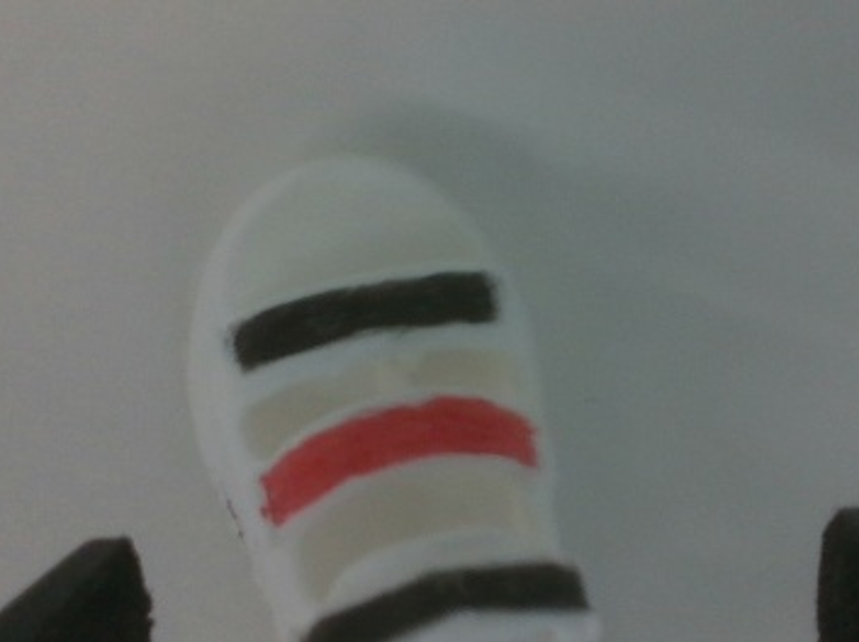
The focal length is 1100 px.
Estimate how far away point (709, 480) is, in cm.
21.6
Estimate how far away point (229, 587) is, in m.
0.199
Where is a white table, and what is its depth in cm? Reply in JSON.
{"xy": [850, 173], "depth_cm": 22.7}
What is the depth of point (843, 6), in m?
0.230
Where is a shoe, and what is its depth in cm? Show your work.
Location: (388, 490)
Edges: (230, 509), (543, 437)
Apparent span = sqrt((543 - 230)**2 + (509 - 437)**2) = 321 px
Real span ~ 5.0 cm
Distance from the camera = focal length * real span / apparent span = 1100 * 5.0 / 321 = 17.1 cm
